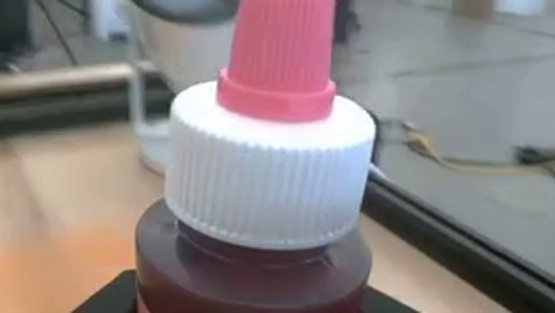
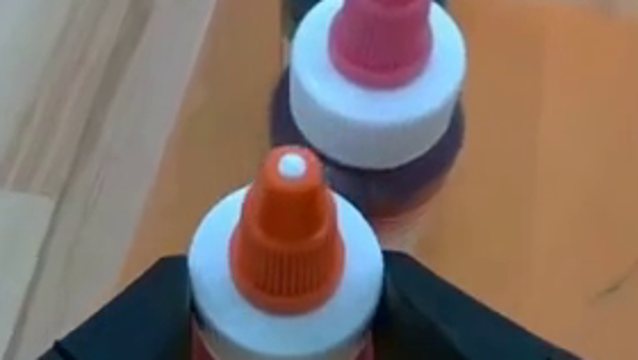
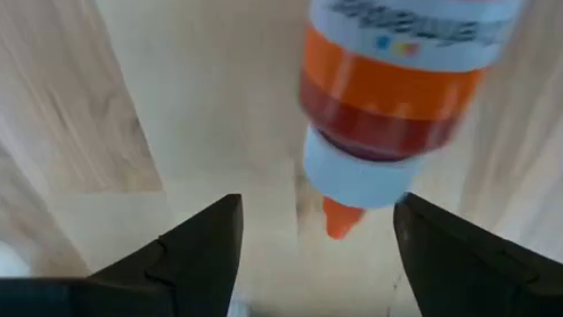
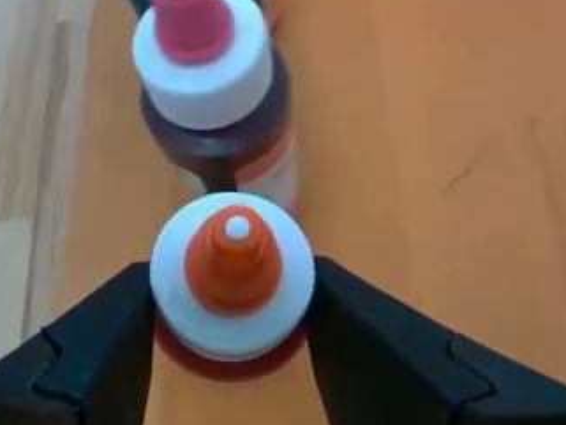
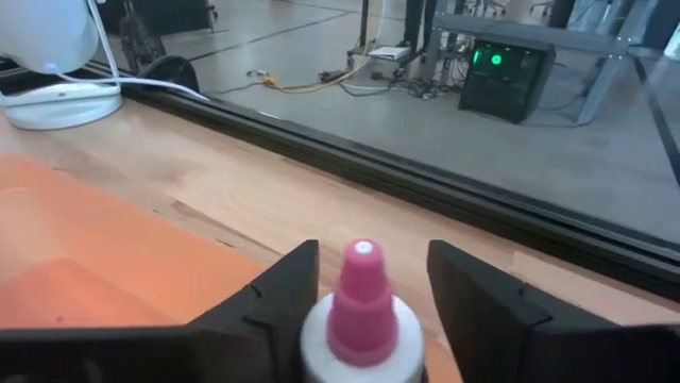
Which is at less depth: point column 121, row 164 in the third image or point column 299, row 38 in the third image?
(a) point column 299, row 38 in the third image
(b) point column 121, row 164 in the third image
a
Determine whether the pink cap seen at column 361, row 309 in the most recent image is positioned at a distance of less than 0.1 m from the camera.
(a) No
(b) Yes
b
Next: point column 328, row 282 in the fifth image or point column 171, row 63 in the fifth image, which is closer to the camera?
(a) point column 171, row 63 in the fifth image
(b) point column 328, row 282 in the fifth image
b
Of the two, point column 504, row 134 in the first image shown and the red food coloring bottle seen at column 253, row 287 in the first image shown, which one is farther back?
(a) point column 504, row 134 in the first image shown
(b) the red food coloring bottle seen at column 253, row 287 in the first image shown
a
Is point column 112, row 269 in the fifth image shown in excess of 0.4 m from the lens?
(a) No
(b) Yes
a
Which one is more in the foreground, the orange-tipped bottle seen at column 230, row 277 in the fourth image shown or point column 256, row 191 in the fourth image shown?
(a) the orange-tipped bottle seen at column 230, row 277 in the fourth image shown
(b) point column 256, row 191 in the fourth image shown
a
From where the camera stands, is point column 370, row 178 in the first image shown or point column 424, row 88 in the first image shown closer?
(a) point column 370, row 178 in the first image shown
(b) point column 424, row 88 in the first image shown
a
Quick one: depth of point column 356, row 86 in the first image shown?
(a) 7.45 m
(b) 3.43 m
b
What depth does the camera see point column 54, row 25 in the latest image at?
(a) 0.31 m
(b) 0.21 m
a
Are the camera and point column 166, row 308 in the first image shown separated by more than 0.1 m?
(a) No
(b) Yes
a
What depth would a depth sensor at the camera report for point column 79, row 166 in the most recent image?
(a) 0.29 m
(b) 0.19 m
a
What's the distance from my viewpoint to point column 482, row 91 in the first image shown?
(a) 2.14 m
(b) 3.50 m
b
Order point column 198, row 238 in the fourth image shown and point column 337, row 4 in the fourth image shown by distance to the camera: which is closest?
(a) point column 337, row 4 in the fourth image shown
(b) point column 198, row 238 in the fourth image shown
b
